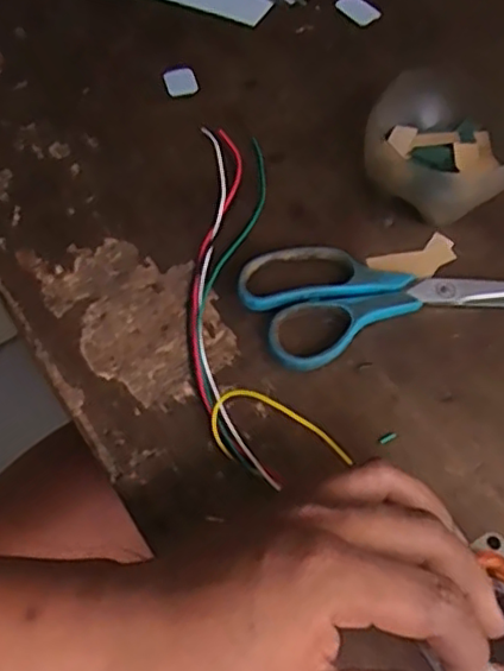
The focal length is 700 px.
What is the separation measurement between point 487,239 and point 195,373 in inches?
7.92

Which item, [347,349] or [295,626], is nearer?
[295,626]

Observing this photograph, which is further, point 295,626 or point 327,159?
point 327,159

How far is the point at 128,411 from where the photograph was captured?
14.88 inches

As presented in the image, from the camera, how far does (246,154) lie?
462 millimetres

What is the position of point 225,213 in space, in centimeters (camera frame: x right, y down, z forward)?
(-1.7, -7.7, 43.7)

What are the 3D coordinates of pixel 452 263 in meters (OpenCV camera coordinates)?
(0.121, -0.044, 0.427)

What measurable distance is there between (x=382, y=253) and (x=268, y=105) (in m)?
0.142

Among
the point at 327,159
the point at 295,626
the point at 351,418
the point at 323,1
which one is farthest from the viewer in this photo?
the point at 323,1

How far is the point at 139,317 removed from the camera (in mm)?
408

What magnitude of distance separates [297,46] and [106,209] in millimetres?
199

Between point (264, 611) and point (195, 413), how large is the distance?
5.85 inches

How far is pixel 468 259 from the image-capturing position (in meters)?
0.430

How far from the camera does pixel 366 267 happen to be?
16.42 inches

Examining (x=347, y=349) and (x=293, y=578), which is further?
(x=347, y=349)

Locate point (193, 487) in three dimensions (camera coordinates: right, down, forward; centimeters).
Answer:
(-3.0, 7.7, 35.9)

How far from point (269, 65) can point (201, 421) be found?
276mm

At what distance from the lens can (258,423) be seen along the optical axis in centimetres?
37.6

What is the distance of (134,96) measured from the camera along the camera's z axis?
495 millimetres

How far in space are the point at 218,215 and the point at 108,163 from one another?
0.094m

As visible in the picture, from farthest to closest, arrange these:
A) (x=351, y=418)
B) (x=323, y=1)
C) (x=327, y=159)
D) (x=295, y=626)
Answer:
1. (x=323, y=1)
2. (x=327, y=159)
3. (x=351, y=418)
4. (x=295, y=626)

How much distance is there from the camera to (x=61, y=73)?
503 millimetres

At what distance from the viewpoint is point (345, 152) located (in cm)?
47.0
